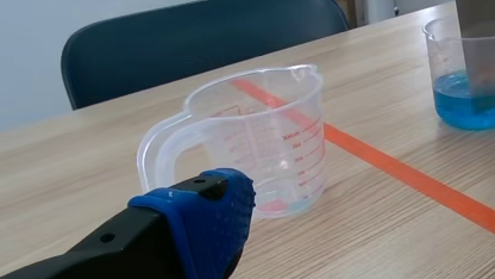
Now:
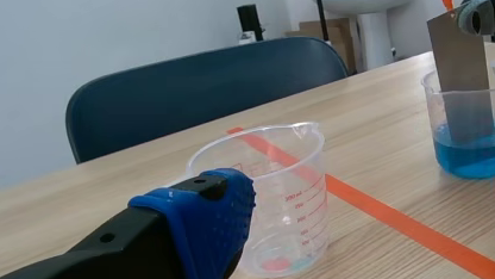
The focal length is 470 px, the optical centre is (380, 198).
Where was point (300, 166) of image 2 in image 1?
[298, 111]
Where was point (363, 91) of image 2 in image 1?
[363, 44]
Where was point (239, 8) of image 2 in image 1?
out of view
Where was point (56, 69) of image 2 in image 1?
[50, 19]
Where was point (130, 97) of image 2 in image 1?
[126, 44]
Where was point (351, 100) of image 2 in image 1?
[351, 53]
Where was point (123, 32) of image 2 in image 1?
out of view
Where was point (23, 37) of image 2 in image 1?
out of view
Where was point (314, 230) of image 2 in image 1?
[311, 172]
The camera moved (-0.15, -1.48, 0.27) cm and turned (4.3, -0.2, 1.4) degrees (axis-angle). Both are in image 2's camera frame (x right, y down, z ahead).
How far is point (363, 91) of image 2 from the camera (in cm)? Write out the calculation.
Match in image 1: (363, 44)
Lens distortion: small
Corrected for the turn = (363, 44) rotated by (-4.3, 0.2, -1.4) degrees = (362, 83)
Shift in y = 83 - 91 = -8 px, too small to triangulate
Depth ≈ 71.5 cm
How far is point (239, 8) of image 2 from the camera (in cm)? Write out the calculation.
Match in image 1: out of view, so can't triangulate
Depth ≈ 207.6 cm
